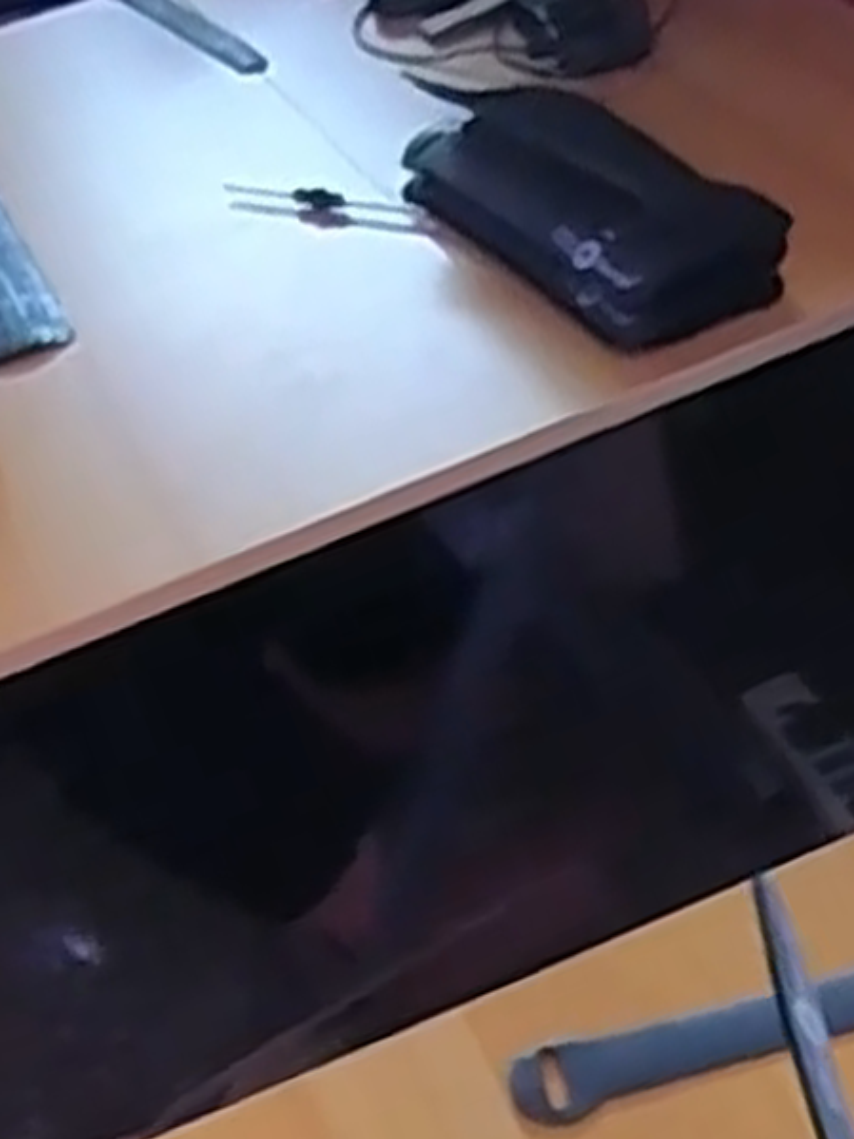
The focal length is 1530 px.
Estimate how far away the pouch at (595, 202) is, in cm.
68.7
